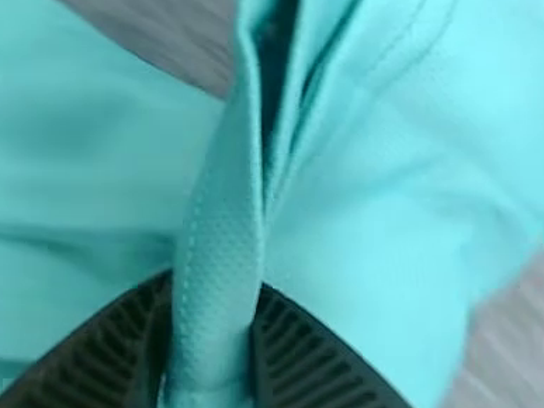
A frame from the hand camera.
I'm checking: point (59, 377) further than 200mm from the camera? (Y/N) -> N
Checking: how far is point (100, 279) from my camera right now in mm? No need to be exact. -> 170mm
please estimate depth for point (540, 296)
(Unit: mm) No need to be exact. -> 198mm
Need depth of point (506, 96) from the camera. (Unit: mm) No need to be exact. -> 162mm
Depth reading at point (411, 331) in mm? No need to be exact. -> 154mm
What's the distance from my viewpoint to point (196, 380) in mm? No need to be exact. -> 121mm
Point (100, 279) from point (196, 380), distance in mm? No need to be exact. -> 59mm
